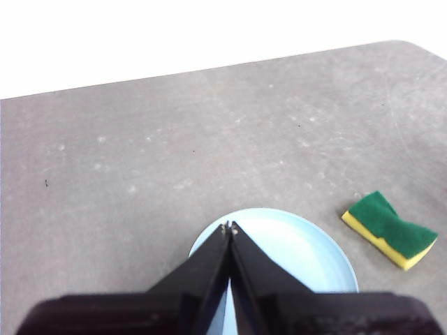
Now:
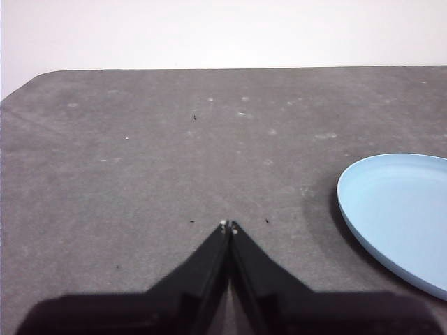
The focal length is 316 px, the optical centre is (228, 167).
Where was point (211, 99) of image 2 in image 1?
[62, 147]
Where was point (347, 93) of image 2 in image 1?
[203, 113]
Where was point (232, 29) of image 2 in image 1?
[73, 47]
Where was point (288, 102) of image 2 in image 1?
[148, 139]
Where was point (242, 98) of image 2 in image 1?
[98, 139]
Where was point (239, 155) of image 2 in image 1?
[98, 234]
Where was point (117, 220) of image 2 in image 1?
out of view
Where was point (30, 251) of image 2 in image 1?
out of view
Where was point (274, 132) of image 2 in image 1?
[134, 189]
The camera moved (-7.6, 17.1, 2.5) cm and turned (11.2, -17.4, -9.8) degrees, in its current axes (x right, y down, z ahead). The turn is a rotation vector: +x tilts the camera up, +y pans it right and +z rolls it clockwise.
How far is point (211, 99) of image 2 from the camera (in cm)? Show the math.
Same point in image 1: (62, 147)
Lens distortion: small
With the camera's turn undone = (62, 147) rotated by (-11.2, 17.4, 9.8) degrees = (170, 191)
Disparity in y = 191 - 99 = 92 px
Pixels from centre = 191 - 167 = 24 px
Depth = (focal length × move down - pixels from centre × move ahead) / disparity = (316 × 17.1 - 24 × 2.5) / 92 = (5403.6 - 60) / 92 = 5343.6 / 92 = 58.1 cm
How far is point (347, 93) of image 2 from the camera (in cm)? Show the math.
Same point in image 1: (203, 113)
Lens distortion: small
With the camera's turn undone = (203, 113) rotated by (-11.2, 17.4, 9.8) degrees = (304, 180)
Disparity in y = 180 - 93 = 87 px
Pixels from centre = 180 - 167 = 13 px
Depth = (focal length × move down - pixels from centre × move ahead) / disparity = (316 × 17.1 - 13 × 2.5) / 87 = (5403.6 - 32.5) / 87 = 5371.1 / 87 = 61.7 cm
